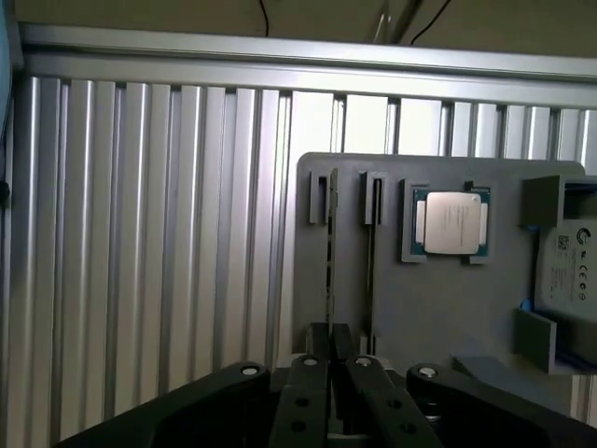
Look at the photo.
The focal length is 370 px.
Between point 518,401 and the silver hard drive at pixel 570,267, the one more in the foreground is point 518,401.
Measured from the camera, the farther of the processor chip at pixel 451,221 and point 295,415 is the processor chip at pixel 451,221.
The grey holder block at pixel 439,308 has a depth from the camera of 0.26 metres.
